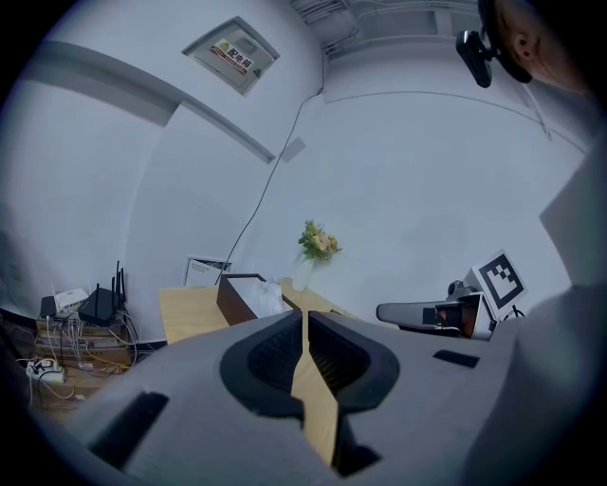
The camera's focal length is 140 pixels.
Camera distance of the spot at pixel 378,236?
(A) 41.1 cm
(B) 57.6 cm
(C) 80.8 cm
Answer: B
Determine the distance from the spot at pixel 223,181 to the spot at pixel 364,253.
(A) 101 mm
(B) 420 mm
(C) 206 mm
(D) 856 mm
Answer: D
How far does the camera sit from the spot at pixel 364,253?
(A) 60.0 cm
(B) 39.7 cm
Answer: A
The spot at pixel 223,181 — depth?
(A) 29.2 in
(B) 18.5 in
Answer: A
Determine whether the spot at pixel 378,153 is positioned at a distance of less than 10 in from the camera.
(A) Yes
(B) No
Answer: B
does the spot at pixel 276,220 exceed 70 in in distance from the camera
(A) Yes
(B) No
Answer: B
